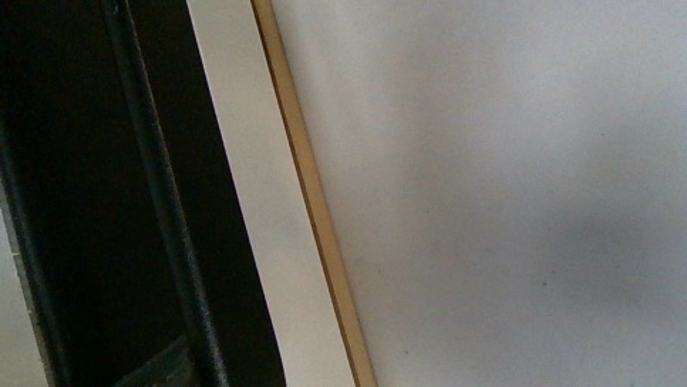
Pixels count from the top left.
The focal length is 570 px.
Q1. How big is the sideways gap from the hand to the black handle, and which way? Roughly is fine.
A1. left: 5 cm

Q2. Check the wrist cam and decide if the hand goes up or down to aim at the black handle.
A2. up

